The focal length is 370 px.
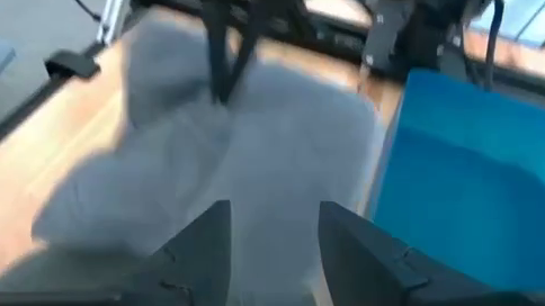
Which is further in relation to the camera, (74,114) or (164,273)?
(74,114)

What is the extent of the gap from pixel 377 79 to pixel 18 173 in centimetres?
40.4

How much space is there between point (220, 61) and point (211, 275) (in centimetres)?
14.1

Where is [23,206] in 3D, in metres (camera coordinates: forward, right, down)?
(0.289, -0.207, 0.044)

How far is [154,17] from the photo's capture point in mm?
490

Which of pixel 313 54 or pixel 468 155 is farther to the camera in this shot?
pixel 313 54

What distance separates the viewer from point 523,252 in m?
0.33

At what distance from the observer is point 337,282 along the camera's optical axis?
93 mm

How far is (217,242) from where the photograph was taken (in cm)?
7.7

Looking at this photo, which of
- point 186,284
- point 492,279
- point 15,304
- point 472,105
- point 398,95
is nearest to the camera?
point 15,304

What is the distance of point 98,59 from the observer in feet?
1.37

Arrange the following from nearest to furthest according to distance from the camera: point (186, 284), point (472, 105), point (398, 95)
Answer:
point (186, 284) < point (472, 105) < point (398, 95)

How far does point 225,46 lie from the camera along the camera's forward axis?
0.18 metres

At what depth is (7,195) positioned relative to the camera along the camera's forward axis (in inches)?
11.50

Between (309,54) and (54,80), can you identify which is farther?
(309,54)

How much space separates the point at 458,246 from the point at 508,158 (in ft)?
0.44

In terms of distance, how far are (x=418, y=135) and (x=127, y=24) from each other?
385mm

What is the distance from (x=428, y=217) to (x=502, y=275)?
71mm

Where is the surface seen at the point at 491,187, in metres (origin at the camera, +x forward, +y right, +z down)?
(0.378, 0.217, 0.034)

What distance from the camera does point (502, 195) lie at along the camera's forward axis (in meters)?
0.37

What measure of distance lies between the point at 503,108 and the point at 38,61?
1.666ft

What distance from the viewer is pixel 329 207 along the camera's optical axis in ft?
0.34

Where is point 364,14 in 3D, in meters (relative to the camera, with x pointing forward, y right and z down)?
(0.547, 0.134, -0.204)
